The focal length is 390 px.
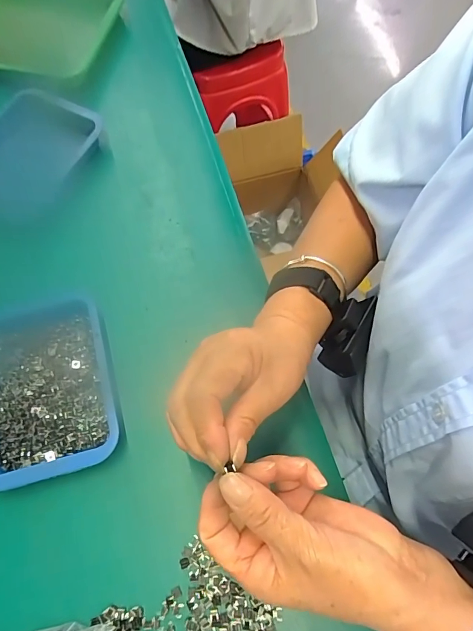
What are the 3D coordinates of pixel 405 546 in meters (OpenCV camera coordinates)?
(0.096, 0.134, 0.205)

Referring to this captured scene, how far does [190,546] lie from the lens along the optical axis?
0.270 m

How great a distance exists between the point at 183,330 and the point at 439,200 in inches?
8.57

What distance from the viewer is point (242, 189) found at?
1.178 meters

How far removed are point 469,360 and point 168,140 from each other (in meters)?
0.385

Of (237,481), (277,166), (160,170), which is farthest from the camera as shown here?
(277,166)

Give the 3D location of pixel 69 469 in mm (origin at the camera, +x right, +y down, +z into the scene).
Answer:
(-130, 122, 280)

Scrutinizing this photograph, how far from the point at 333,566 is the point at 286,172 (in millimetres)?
1128

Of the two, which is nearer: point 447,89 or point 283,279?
point 447,89

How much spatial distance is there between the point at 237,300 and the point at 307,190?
0.919m

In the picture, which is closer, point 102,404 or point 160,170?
point 102,404

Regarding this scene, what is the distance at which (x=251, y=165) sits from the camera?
1136 mm

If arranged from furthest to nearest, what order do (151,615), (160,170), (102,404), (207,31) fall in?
(207,31)
(160,170)
(102,404)
(151,615)

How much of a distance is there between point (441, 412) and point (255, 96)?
105.0 centimetres

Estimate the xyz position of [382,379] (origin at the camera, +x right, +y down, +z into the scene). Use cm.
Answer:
(11.3, 5.4, 30.0)

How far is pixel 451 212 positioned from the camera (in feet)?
0.803

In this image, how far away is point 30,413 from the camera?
310mm

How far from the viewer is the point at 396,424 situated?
27.2 centimetres

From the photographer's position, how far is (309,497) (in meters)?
0.236

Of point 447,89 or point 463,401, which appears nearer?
point 463,401

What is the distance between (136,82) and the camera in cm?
52.0

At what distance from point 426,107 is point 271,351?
0.591ft

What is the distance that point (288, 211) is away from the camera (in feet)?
4.152
